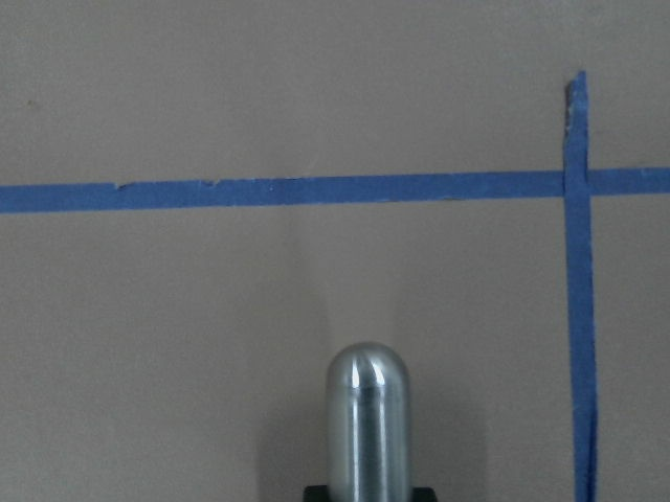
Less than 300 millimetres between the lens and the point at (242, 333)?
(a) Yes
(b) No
a
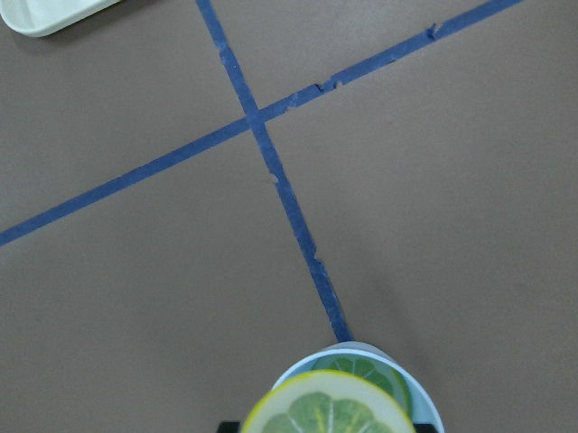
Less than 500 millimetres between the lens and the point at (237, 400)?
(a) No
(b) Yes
b
